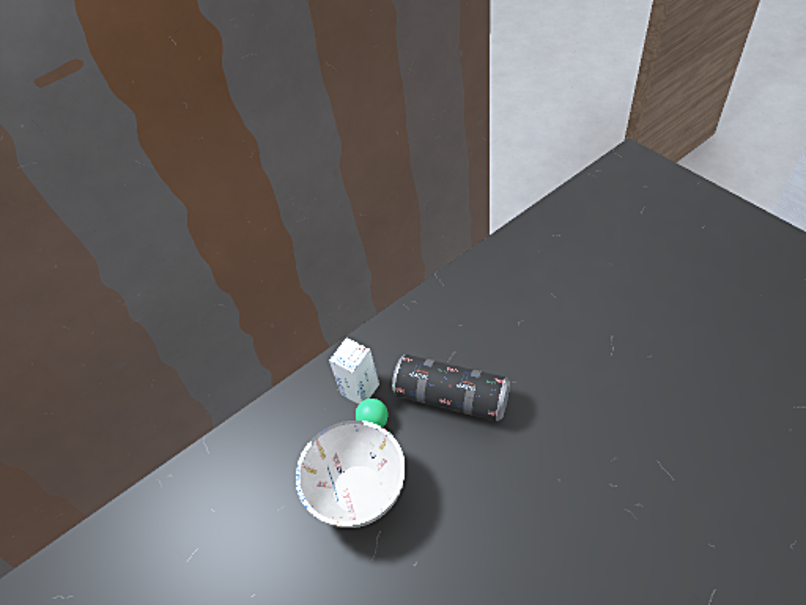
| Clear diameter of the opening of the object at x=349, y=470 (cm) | 10.9 |
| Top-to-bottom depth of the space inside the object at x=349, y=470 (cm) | 5.2 |
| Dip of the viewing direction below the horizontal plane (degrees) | 52 |
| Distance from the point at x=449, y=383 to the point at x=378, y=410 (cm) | 8.9 |
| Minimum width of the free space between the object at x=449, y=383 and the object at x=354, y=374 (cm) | 2.7 |
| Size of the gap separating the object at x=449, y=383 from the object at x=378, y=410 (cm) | 1.8 |
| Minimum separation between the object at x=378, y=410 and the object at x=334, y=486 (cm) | 1.8 |
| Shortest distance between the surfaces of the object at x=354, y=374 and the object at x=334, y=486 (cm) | 4.9 |
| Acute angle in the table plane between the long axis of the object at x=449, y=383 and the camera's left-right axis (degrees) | 19 |
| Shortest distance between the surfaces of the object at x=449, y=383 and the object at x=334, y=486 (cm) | 6.3 |
